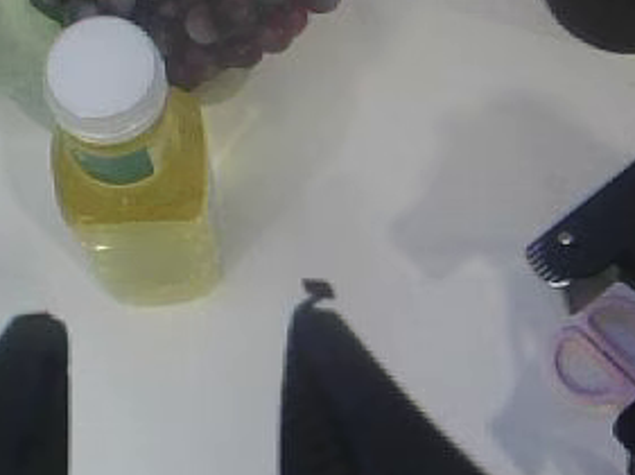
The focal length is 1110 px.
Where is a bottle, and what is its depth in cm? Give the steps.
Pixel: (132, 157)
Edge pixels: (52, 167), (207, 152)
Span in pixels = √((207 - 52)² + (167 - 152)²) = 156 px
True span ≈ 6.0 cm
Distance from the camera = focal length · true span / span in pixels = 1110 · 6.0 / 156 = 42.7 cm
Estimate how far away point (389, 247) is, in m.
0.539
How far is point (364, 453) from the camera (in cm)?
8.8
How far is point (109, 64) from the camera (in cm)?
36.7
